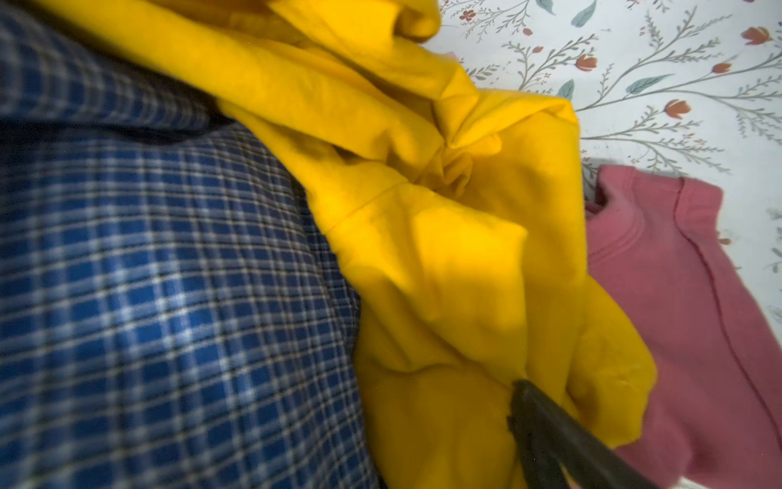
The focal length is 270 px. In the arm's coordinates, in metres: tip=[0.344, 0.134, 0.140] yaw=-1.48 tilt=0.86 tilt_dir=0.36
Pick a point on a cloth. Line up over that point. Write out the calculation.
Cloth: at (661, 265)
Where the gripper would land: (425, 367)
Error right in the image: about 0.124 m
Error up in the image: about 0.047 m
Image right, in the arm's axes = (cos(yaw), sin(yaw)) = (cos(-1.48), sin(-1.48)) = (0.091, -0.996)
Image up, in the arm's axes = (-sin(yaw), cos(yaw)) = (0.996, 0.091)
Move = error right * image right + error up * image up = 0.124 * (0.091, -0.996) + 0.047 * (0.996, 0.091) = (0.058, -0.119) m
Target = tip + move = (0.344, 0.134) + (0.058, -0.119) = (0.402, 0.015) m
Length of the move = sqrt(0.058^2 + (-0.119)^2) = 0.132 m
Lined up before moving (within 0.02 m)? 0.132 >= 0.02, so no
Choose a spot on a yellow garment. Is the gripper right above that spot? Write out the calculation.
Yellow garment: at (294, 72)
Where the gripper would land: (425, 367)
Error right in the image: about -0.008 m
Error up in the image: about 0.086 m
Image right, in the arm's axes = (cos(yaw), sin(yaw)) = (cos(-1.48), sin(-1.48)) = (0.091, -0.996)
Image up, in the arm's axes = (-sin(yaw), cos(yaw)) = (0.996, 0.091)
Move = error right * image right + error up * image up = -0.008 * (0.091, -0.996) + 0.086 * (0.996, 0.091) = (0.085, 0.016) m
Target = tip + move = (0.344, 0.134) + (0.085, 0.016) = (0.429, 0.150) m
Length of the move = sqrt(0.085^2 + 0.016^2) = 0.086 m
Lined up (within 0.02 m)? 0.086 >= 0.02, so no
